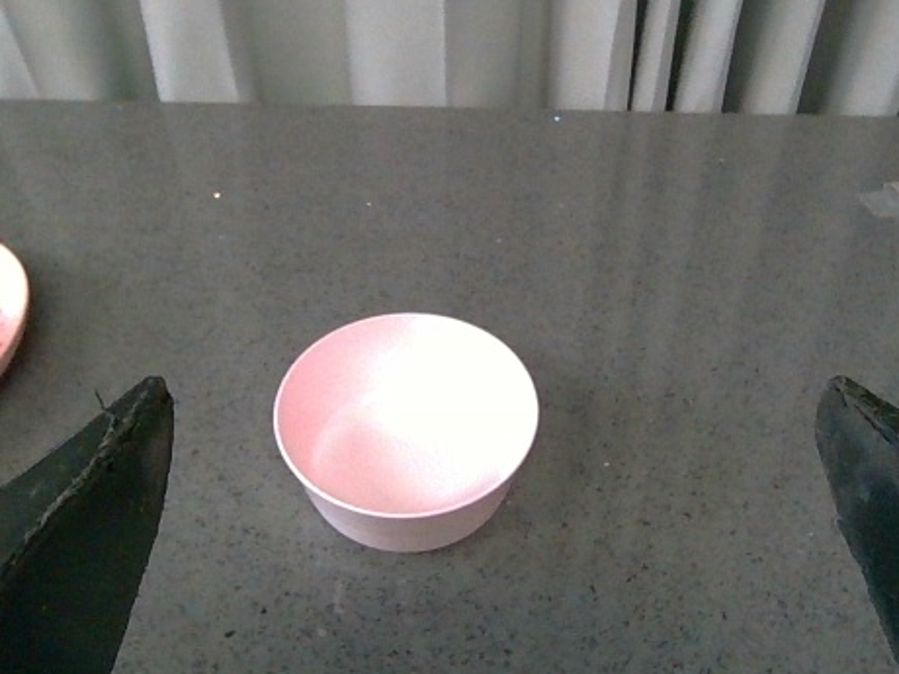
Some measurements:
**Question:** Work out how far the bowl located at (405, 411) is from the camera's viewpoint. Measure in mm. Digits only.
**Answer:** 412

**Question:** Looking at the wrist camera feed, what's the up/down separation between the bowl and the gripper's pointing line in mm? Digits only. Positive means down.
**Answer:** 222

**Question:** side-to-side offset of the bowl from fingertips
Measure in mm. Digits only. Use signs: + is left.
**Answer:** 22

